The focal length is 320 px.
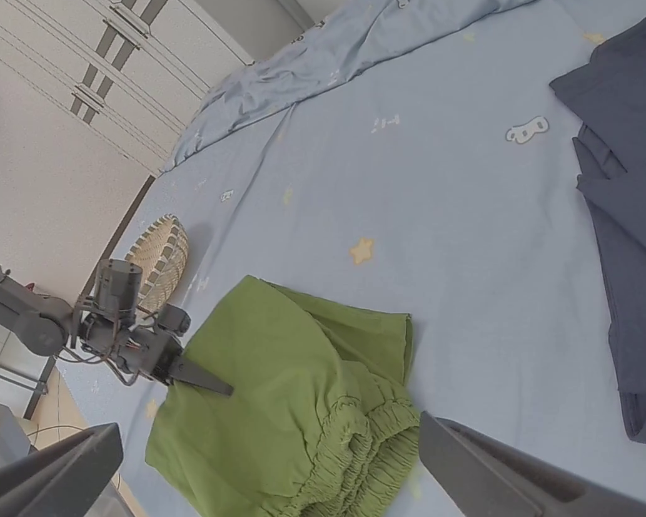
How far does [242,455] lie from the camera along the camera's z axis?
0.275 metres

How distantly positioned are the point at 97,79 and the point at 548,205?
227.1cm

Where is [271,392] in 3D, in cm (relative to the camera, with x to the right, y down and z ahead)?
(-4.8, 13.1, 30.1)

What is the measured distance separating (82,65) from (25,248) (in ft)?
6.734

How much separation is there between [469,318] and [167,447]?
326 mm

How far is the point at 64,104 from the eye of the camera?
5.811 feet

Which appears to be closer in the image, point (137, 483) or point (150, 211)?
point (137, 483)

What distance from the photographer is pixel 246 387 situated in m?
0.319

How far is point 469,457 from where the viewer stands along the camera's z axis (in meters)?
0.073

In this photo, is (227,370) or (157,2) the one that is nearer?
(227,370)

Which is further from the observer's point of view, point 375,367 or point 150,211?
point 150,211

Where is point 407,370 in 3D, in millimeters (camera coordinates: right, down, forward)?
(77, 99, 282)

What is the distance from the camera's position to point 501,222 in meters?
0.305

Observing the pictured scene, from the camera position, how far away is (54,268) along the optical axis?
2577mm

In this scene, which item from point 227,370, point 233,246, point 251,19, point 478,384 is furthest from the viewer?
point 251,19

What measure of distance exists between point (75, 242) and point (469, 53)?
3.603 meters

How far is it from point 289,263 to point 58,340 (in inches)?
12.62

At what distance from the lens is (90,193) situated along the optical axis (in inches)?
110.24

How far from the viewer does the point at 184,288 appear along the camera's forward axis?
60.4 cm

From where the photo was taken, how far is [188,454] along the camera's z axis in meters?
0.267

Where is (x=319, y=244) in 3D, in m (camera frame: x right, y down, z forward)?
(-0.005, -0.019, 0.445)

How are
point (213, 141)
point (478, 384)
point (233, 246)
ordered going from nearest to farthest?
point (478, 384) → point (233, 246) → point (213, 141)

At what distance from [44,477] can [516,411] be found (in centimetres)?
27.4
